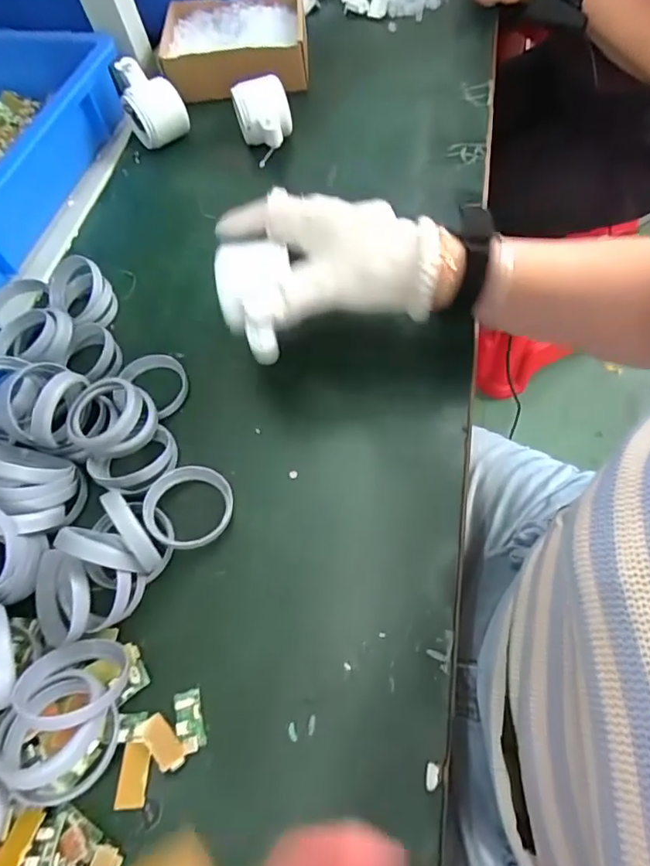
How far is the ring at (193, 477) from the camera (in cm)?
36.4
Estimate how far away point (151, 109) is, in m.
0.551
